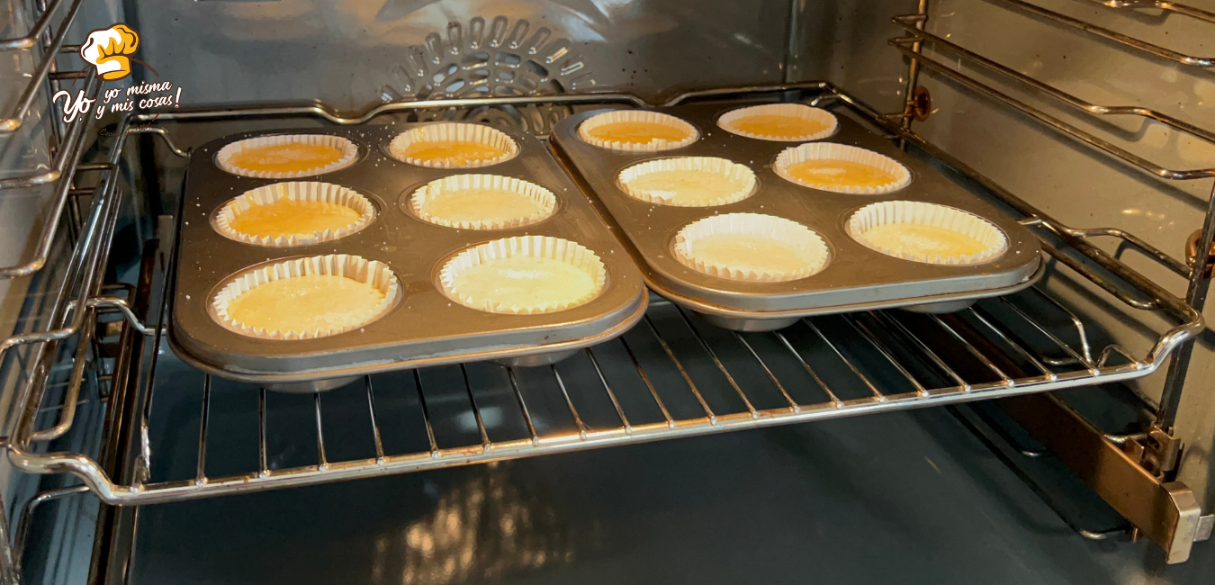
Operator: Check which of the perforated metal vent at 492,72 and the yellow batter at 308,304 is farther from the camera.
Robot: That would be the perforated metal vent.
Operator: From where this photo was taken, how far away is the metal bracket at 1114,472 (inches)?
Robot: About 22.5 inches from the camera.
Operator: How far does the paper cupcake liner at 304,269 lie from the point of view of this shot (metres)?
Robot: I'd estimate 0.544 metres.
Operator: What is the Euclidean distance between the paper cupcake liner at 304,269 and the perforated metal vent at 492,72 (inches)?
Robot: Around 8.3 inches, point to point.
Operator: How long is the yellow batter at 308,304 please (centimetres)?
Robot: Approximately 6.2 centimetres.
